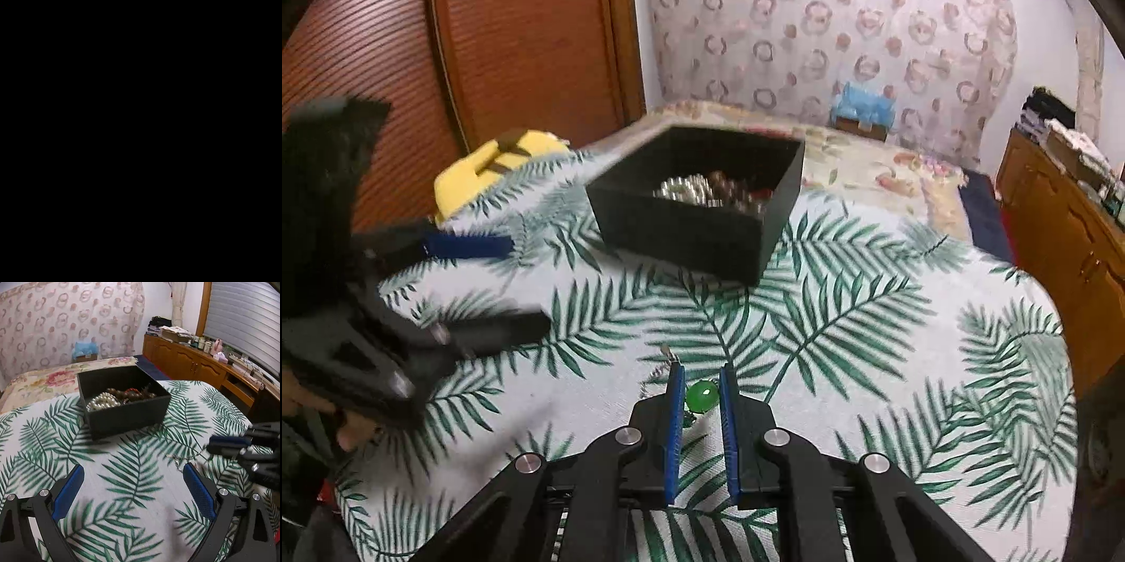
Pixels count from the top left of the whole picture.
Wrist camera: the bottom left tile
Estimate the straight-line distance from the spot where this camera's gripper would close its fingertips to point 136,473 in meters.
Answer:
0.04

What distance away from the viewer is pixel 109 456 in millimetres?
172

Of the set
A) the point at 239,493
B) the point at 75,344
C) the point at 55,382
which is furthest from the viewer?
the point at 75,344

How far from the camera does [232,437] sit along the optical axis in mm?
139

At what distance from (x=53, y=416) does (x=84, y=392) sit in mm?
77

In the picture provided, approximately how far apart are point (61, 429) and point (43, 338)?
192.3cm

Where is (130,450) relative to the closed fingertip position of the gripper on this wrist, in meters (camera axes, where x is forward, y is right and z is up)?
(0.055, -0.008, 0.001)

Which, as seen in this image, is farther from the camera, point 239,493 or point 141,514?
point 239,493

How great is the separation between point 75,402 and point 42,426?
0.271 feet

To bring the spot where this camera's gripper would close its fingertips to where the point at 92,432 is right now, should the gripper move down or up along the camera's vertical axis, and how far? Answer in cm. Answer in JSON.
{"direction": "up", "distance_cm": 2.8}

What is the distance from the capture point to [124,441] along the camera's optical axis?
0.19m

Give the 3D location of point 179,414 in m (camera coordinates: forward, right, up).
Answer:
(0.259, 0.079, 0.016)

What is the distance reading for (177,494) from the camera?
0.14m

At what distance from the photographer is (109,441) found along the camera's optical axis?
7.48 inches

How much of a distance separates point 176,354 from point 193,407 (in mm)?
1507

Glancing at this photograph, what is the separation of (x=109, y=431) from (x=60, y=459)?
8.2cm

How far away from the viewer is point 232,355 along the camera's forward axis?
46.60 inches

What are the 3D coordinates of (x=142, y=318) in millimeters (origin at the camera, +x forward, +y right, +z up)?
(1688, 70, 1692)

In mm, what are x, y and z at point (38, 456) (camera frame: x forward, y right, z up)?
(148, -148, -49)

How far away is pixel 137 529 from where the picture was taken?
108mm

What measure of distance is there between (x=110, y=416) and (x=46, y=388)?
3.009 feet

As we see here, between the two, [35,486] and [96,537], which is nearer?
[96,537]

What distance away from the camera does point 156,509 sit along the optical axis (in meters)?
0.13

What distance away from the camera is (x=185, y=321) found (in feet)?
5.10

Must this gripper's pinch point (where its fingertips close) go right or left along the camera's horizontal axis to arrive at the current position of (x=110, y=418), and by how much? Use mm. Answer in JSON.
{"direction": "left", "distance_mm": 32}

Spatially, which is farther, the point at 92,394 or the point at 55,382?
the point at 55,382

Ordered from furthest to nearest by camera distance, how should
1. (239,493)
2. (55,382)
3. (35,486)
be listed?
(55,382) → (239,493) → (35,486)
